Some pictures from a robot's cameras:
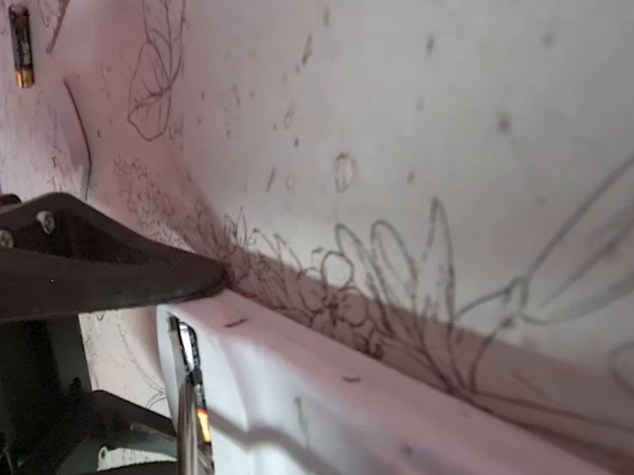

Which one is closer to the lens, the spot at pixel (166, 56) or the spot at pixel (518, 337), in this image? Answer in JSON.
{"value": "spot at pixel (518, 337)"}
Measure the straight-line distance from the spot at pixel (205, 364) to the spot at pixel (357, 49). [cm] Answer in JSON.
{"value_cm": 7.2}
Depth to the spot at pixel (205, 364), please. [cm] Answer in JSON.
{"value_cm": 12.2}
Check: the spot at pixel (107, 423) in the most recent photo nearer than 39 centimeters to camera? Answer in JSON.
{"value": true}
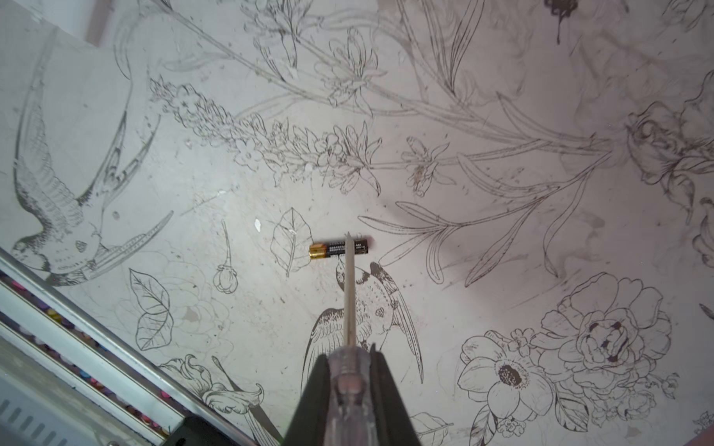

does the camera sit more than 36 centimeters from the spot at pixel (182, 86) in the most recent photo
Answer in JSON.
{"value": false}
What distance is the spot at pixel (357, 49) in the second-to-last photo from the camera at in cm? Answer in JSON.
{"value_cm": 9.3}
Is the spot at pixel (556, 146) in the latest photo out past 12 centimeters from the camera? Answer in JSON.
{"value": true}
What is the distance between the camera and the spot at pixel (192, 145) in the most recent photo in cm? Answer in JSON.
{"value_cm": 18.1}
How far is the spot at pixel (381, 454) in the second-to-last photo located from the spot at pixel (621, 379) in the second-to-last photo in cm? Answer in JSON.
{"value_cm": 3.0}
